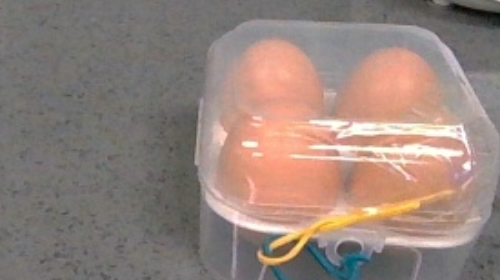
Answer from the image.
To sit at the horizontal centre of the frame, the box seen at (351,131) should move left.
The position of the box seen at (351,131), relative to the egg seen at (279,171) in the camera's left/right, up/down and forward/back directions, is 24mm to the right, 13mm up and 1mm forward.
